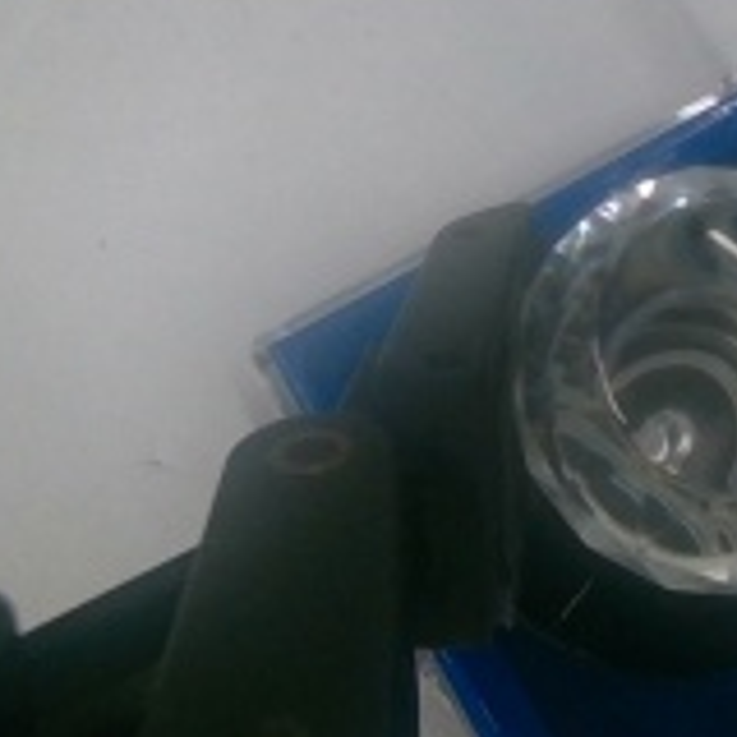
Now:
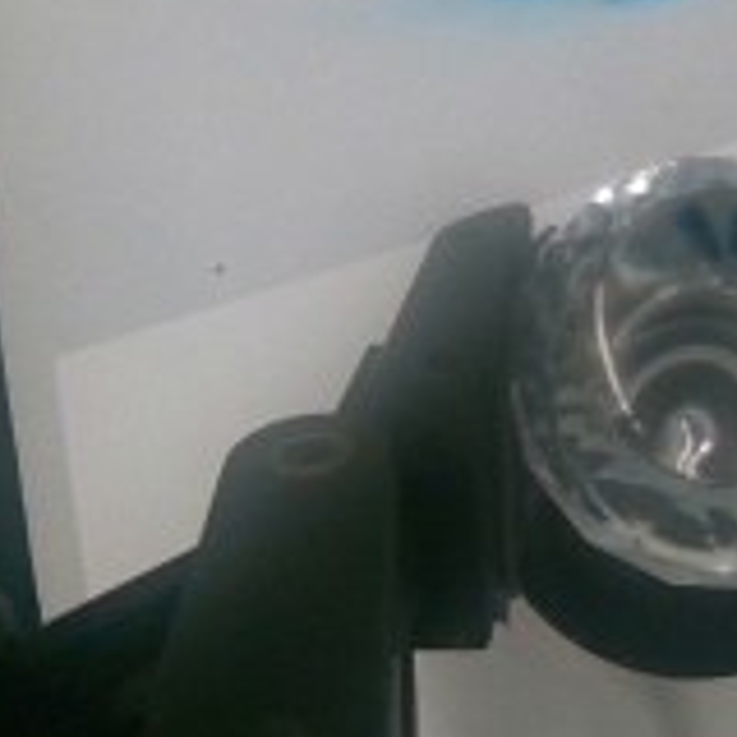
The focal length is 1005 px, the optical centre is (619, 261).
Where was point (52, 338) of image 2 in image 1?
out of view
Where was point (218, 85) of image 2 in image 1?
out of view
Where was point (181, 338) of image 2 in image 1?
out of view
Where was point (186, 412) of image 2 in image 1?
out of view
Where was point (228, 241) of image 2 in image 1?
out of view
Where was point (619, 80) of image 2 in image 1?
out of view
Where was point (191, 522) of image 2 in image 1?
out of view
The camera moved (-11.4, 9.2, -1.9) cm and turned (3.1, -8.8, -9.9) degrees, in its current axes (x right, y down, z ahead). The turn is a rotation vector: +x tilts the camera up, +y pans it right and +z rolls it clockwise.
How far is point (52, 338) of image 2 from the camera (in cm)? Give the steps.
Same point in image 1: out of view, so can't triangulate
Depth: about 14.7 cm
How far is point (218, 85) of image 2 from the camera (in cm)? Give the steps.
Same point in image 1: out of view, so can't triangulate
Depth: about 16.3 cm
